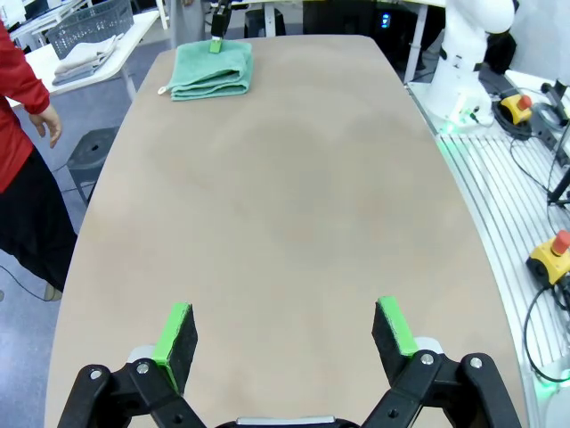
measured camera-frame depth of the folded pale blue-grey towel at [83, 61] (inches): 28.8
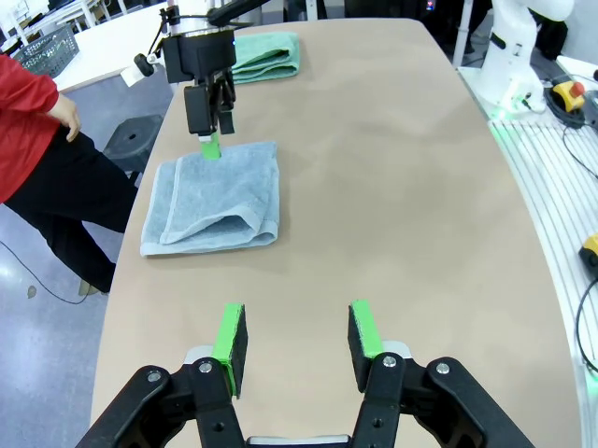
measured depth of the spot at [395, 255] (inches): 15.9
